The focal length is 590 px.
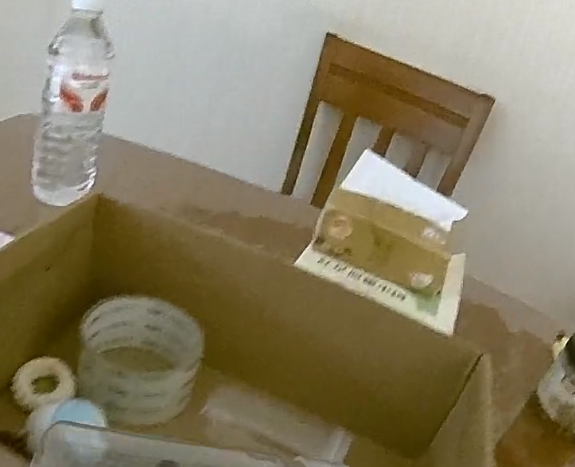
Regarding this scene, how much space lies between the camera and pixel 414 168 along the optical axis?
1.299m

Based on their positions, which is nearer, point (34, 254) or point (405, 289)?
point (34, 254)

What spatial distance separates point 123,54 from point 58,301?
118.9cm

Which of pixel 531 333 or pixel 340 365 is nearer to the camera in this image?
pixel 340 365

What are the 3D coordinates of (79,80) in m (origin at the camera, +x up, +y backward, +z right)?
(0.151, -0.523, -0.187)

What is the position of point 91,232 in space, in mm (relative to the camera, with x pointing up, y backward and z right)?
(3, -405, -138)

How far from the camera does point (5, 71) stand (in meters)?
1.541

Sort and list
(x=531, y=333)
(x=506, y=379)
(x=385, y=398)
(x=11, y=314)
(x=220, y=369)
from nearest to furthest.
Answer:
(x=11, y=314) → (x=385, y=398) → (x=220, y=369) → (x=506, y=379) → (x=531, y=333)

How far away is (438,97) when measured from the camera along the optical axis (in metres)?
1.232

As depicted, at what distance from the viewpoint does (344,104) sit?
1.294 m

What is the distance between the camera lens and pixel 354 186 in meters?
0.611

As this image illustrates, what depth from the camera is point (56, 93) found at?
52.5 centimetres

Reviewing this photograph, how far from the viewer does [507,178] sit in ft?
4.211

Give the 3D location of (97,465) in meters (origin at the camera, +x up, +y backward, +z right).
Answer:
(-0.045, -0.106, -0.037)

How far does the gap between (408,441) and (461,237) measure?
1028 mm

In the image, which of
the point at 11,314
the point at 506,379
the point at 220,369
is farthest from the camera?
the point at 506,379

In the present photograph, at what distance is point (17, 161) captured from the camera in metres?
0.647

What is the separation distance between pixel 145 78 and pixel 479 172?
2.731ft

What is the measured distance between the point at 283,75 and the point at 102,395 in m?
1.120

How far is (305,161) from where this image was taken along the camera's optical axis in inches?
54.24

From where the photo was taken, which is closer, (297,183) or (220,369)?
(220,369)

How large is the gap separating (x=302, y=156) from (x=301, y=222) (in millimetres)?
674

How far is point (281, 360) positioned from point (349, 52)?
100.0 centimetres
